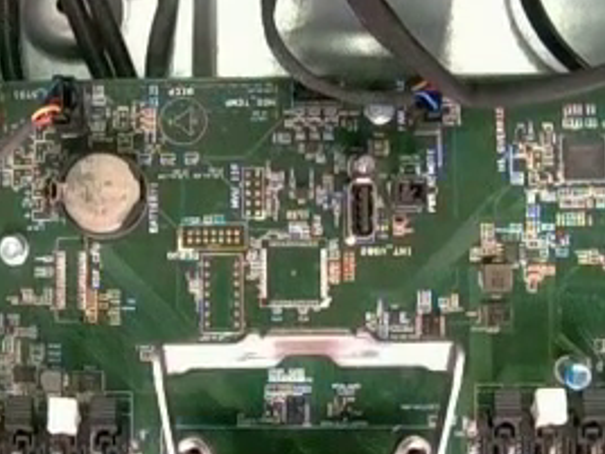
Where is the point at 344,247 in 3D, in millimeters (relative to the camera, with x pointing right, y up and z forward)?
(10, -5, 228)

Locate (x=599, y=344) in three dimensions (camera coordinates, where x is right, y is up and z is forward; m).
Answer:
(0.074, -0.029, 0.228)

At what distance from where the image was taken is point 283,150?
9.03 inches

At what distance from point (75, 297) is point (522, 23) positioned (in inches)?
5.50

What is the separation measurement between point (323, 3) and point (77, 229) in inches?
3.56

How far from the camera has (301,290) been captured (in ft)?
0.746

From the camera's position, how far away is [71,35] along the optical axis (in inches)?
9.66

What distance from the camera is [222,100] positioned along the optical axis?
23.0 cm

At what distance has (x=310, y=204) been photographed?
0.229 meters

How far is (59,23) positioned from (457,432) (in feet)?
0.500

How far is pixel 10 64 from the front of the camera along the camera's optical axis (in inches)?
9.54

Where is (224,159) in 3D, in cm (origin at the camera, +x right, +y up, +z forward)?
(-2.0, 1.7, 22.9)

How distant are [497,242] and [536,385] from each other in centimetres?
3.6

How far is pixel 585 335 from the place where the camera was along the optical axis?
228 mm

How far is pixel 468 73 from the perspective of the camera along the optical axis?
0.240 meters

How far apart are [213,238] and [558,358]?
92 millimetres

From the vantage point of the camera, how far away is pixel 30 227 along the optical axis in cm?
22.7

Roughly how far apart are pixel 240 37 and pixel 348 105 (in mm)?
39
